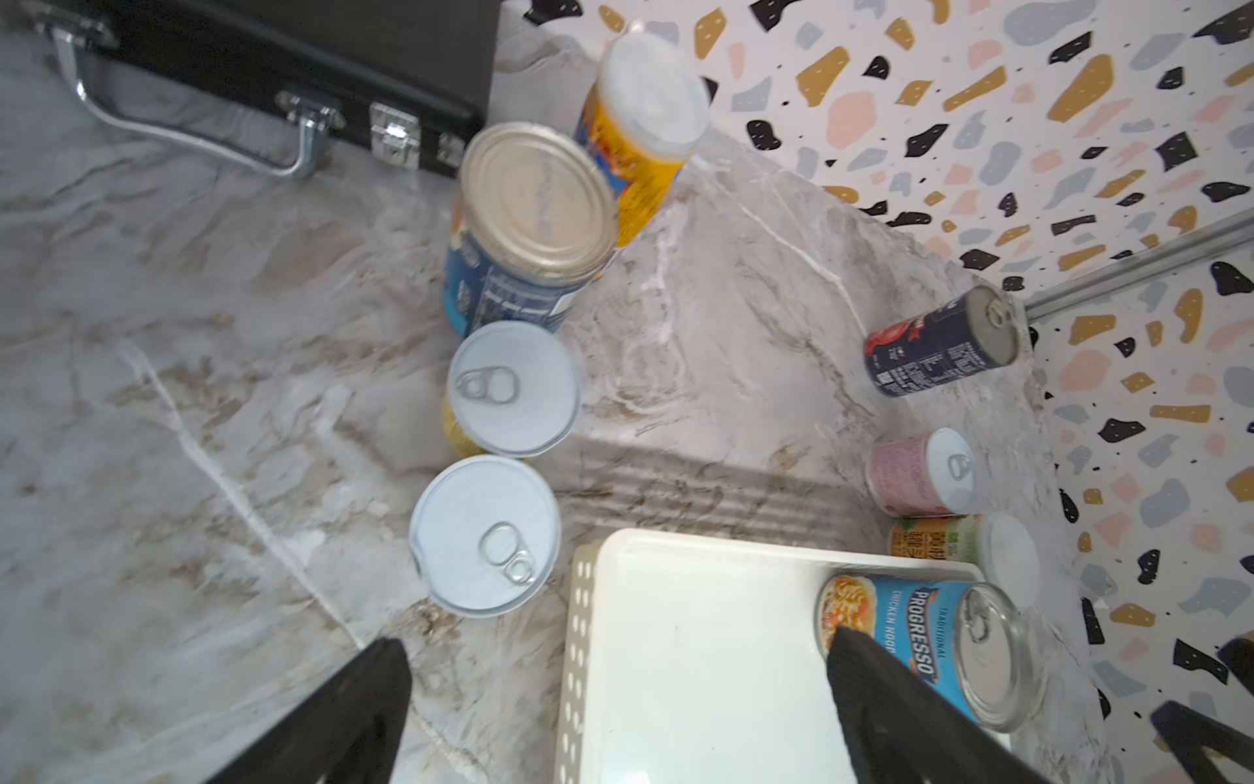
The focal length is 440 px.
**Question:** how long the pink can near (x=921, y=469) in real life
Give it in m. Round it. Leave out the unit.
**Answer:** 0.10

